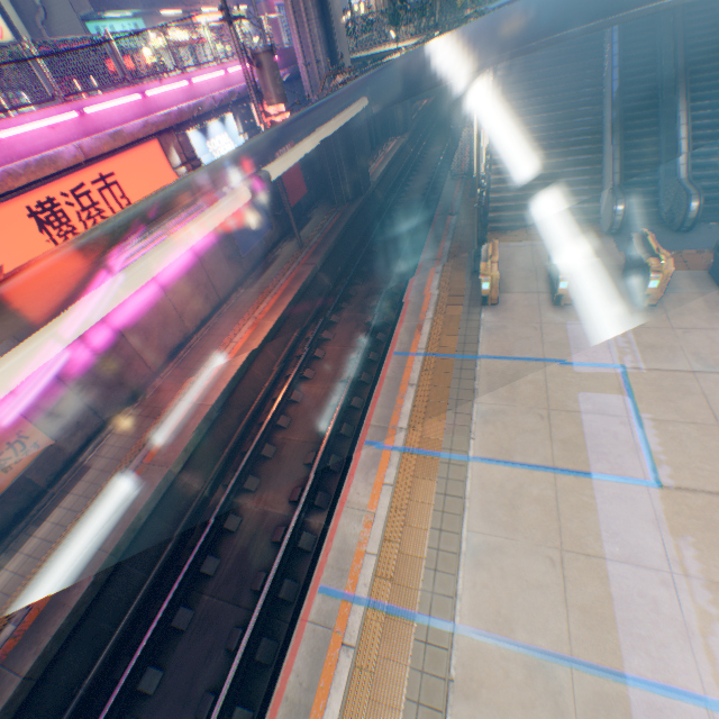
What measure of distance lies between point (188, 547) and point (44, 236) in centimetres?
805

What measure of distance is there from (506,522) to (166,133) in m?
14.3

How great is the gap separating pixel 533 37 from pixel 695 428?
774 cm

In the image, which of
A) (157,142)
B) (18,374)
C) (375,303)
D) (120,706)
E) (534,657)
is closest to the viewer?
(18,374)

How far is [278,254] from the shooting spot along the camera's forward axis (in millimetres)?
17156

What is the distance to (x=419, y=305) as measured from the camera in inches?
470

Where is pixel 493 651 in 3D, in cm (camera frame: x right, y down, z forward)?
(196, 425, 524)

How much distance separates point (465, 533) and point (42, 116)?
43.3ft

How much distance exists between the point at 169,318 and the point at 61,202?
13.6 ft

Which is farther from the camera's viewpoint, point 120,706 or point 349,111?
point 120,706

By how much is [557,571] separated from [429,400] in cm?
418

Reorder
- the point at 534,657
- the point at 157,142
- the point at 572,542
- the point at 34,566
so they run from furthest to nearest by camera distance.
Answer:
the point at 157,142, the point at 34,566, the point at 572,542, the point at 534,657

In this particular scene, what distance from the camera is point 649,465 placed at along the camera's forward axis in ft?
22.0

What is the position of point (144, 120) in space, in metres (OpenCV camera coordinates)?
(-6.27, -6.96, 10.48)

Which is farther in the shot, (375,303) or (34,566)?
(375,303)

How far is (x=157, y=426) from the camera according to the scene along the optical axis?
10.1 m

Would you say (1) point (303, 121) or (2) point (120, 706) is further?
(2) point (120, 706)

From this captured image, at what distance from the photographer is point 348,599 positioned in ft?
20.1

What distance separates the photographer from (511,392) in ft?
28.1

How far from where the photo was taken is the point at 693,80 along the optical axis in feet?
44.5

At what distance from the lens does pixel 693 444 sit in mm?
6852

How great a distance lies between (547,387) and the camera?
8.48 metres

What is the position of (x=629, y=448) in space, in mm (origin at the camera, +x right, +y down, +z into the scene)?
(5281, 1746, 7027)
